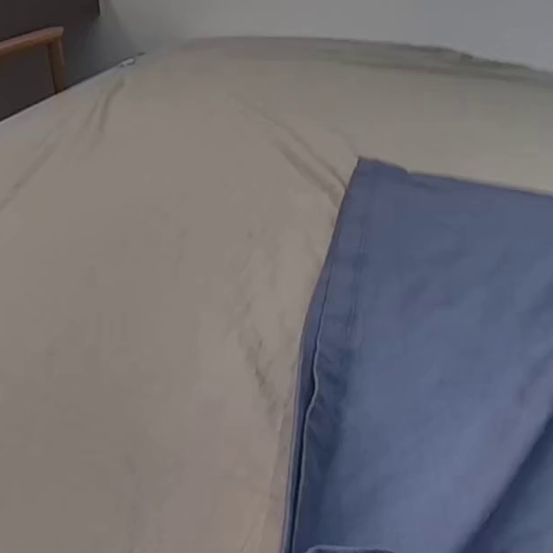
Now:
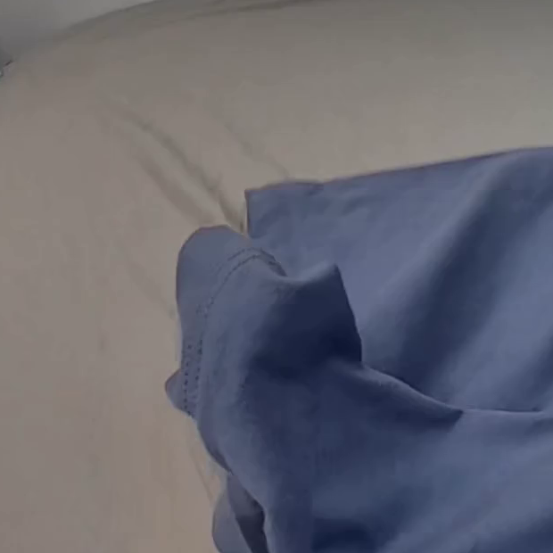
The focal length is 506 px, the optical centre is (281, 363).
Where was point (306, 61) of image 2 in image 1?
[405, 111]
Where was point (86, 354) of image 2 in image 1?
[236, 239]
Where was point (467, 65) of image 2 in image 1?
[526, 140]
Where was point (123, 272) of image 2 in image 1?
[264, 203]
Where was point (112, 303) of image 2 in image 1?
[256, 217]
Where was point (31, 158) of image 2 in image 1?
[180, 124]
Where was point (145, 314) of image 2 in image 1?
[281, 226]
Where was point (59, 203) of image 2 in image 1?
[209, 156]
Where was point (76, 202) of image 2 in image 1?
[224, 158]
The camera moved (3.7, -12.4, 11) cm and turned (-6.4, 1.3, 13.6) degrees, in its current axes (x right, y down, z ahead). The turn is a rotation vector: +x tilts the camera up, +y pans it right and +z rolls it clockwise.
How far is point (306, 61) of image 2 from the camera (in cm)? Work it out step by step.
In image 1: (405, 111)
Lens distortion: too large to triangulate
Depth by eye ~ 50.0 cm
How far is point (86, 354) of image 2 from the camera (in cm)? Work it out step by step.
In image 1: (236, 239)
Lens distortion: too large to triangulate
Depth by eye ~ 26.8 cm
